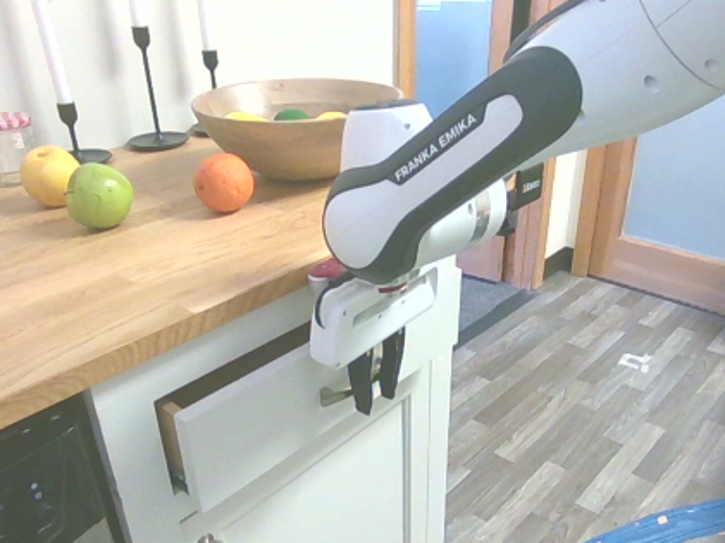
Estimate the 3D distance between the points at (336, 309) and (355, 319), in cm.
3.8
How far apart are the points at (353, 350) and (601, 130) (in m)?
0.352
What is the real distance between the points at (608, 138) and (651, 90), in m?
0.047
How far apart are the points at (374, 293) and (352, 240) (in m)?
0.164
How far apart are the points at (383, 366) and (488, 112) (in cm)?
40.7
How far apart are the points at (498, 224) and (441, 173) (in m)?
0.150
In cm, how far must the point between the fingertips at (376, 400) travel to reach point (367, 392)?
4.2
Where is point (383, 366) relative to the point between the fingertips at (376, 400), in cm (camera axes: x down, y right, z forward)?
-4.2, 0.8, -0.8
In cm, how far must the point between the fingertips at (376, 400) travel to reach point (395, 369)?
4.5
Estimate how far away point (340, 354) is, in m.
0.691
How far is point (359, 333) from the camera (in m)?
0.707
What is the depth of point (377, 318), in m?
0.728
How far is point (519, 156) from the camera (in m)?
0.454
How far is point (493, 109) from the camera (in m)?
0.453
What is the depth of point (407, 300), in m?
0.766
